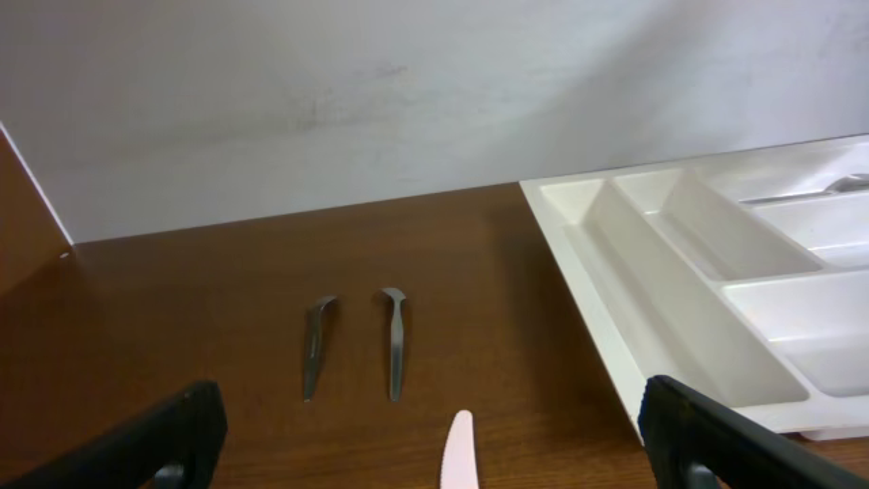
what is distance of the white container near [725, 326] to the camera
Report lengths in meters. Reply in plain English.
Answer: It's about 0.287m away.
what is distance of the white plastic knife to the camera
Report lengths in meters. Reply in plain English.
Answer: It's about 0.267m away.
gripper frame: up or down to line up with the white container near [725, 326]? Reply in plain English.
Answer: Go down.
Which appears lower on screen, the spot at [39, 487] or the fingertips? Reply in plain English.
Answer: The spot at [39, 487] is lower in the picture.
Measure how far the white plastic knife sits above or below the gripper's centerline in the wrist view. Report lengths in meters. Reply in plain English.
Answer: Approximately 0.162m down.
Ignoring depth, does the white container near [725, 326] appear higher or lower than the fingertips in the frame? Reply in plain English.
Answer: The white container near [725, 326] is higher in the frame.
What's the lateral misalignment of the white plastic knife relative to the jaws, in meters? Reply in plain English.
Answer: For the white plastic knife: 0.015m right.
